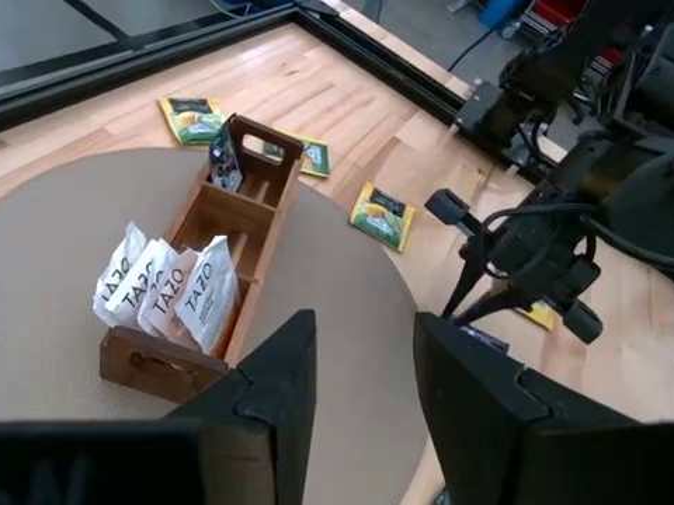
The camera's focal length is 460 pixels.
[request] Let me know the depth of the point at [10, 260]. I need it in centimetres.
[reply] Somewhere near 31.5 cm.
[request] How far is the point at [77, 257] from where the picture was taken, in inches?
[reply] Approximately 13.2 in.
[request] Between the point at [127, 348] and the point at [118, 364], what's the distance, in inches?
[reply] I'd say 0.9 in.
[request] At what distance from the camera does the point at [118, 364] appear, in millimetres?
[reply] Around 273 mm.
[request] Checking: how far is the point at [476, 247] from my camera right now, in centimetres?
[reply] Maybe 40.7 cm.
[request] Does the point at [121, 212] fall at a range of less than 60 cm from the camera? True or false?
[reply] true
